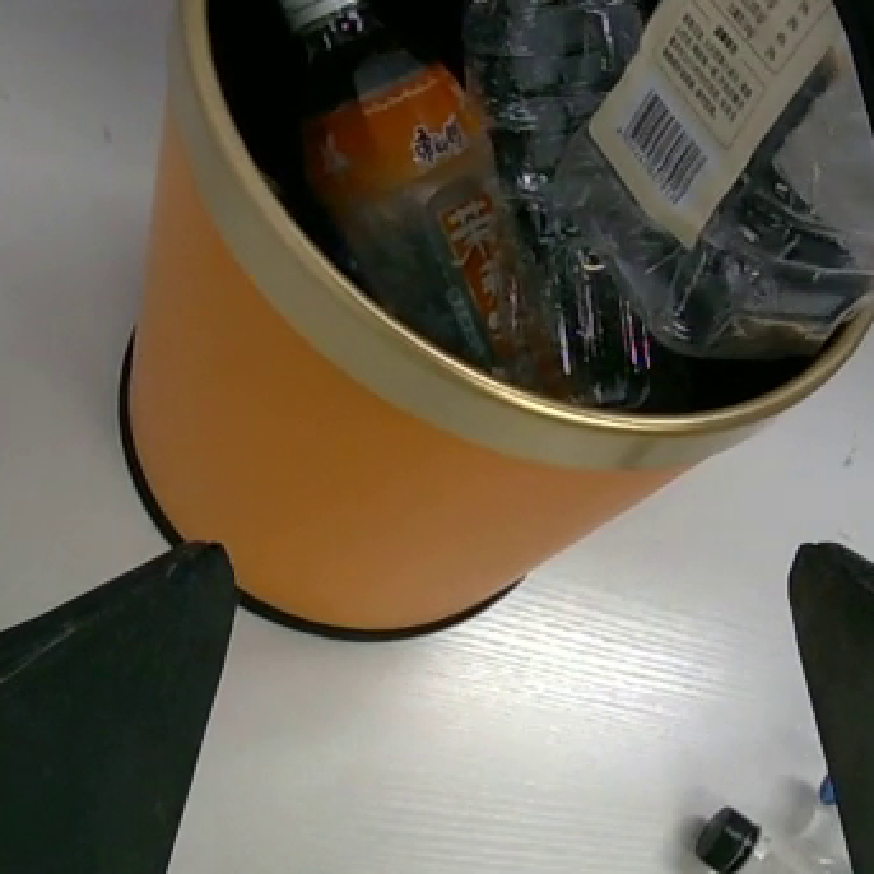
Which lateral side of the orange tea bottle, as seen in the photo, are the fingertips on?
Right
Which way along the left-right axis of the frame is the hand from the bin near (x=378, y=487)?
Right
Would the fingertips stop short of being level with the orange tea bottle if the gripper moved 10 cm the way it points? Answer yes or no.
Yes
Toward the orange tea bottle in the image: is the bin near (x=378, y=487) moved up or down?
Up
